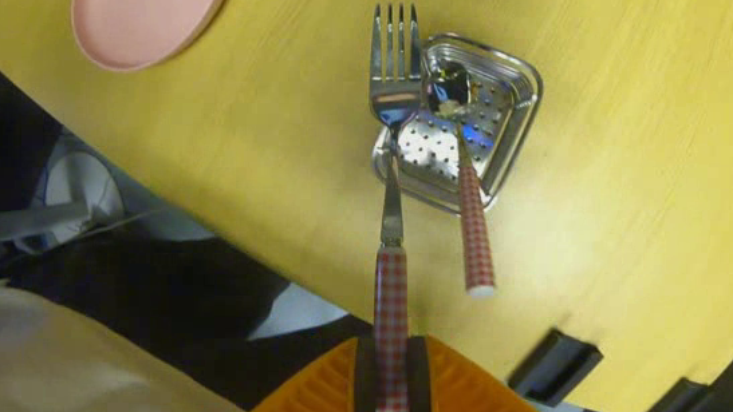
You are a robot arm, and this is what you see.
(1) What's the z-distance of the yellow wooden table at [627, 117] from the camera in millimetres?
Solution: It's roughly 296 mm from the lens.
(2) How much is the distance from the yellow wooden table at [627, 117] to point [314, 3] in millimetres?
Solution: I'd say 282 mm.
(3) Taking point [641, 117] as the closer one, how much farther is point [69, 64] in millimetres?
Solution: 97 mm.
(4) Tell me the distance from the viewpoint to point [314, 3]. In millimetres, please.
Solution: Somewhere near 335 mm.
(5) Point [409, 244] closer than 600 mm to the lens?
Solution: Yes
(6) Between point [641, 117] and point [409, 244], what's the distance in millimetres?
Solution: Looks like 222 mm.
(7) Guess how far point [30, 80] is from the lens. In millimetres, please.
Solution: It's about 405 mm away.
(8) What's the depth of point [635, 76] in this frame in millimetres?
Solution: Its depth is about 289 mm.
